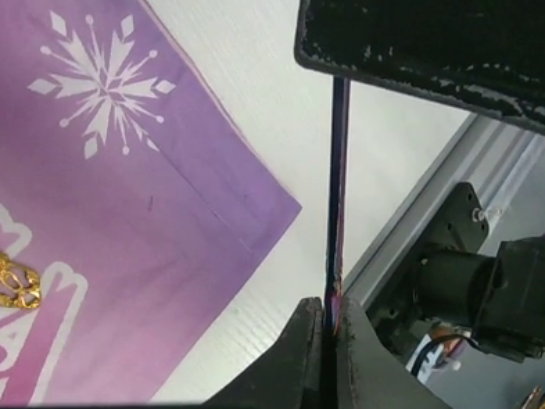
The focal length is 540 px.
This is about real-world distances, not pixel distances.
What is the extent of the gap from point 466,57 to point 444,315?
39.1cm

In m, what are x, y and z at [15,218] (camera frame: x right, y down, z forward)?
(-0.119, 0.007, 0.265)

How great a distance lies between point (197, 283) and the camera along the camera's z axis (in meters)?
0.33

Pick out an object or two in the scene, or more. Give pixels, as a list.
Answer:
- thin iridescent utensil [333, 186]

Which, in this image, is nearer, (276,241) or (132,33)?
(132,33)

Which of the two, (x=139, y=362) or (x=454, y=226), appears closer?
(x=139, y=362)

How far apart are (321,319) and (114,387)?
217mm

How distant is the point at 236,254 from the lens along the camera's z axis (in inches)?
13.48

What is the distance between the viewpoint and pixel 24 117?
26.3 centimetres

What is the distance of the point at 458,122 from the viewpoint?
1.621 ft

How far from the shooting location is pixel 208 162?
0.33 meters

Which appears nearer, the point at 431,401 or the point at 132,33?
the point at 431,401

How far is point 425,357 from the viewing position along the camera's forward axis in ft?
1.55

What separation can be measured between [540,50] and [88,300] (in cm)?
26.5

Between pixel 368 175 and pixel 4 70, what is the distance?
0.838ft

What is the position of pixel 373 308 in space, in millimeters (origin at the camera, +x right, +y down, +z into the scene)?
(82, 84, 430)

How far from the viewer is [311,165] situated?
381 mm

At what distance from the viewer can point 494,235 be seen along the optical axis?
0.55 meters
